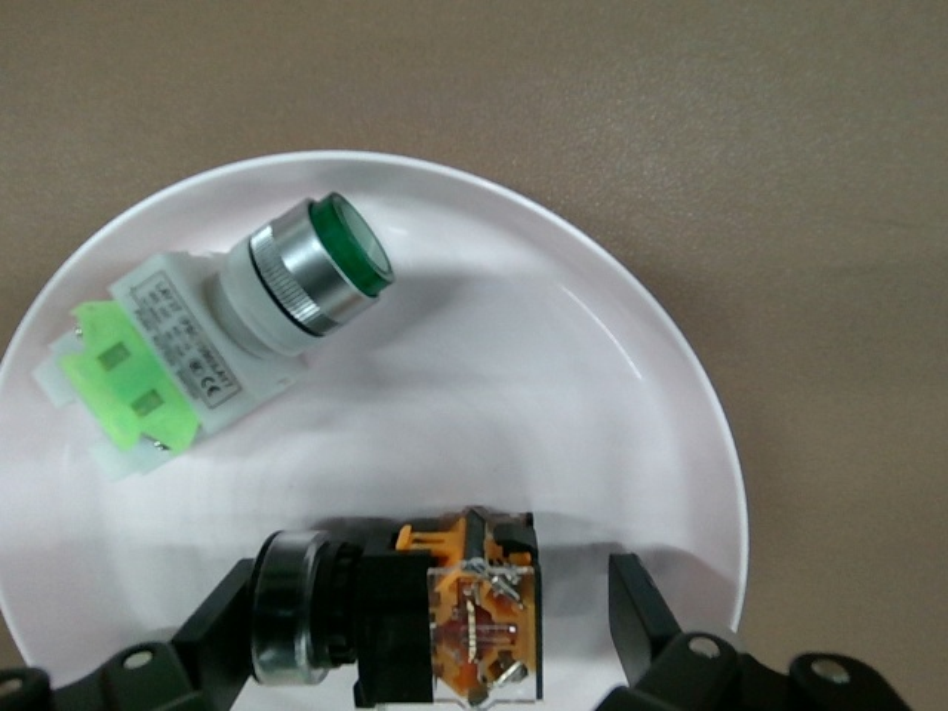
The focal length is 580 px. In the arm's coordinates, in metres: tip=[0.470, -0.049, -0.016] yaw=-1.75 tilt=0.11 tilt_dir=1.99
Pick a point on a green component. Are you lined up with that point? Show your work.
Green component: pixel (120, 378)
Going straight down, the gripper lands at: (439, 566)
Gap right in the picture ~ -0.060 m
Gap up in the picture ~ 0.063 m
Picture right, in the arm's axes = (cos(yaw), sin(yaw)) = (cos(-1.75), sin(-1.75)) = (-0.178, -0.984)
Picture up, in the arm's axes = (-sin(yaw), cos(yaw)) = (0.984, -0.178)
Move = gap right * picture right + gap up * picture up = -0.060 * (-0.178, -0.984) + 0.063 * (0.984, -0.178) = (0.073, 0.048) m
Target = tip + move = (0.470, -0.049) + (0.073, 0.048) = (0.543, -0.001) m
Distance to move = sqrt(0.073**2 + 0.048**2) = 0.087 m
Lined up (within 0.02 m)? 0.087 >= 0.02, so no
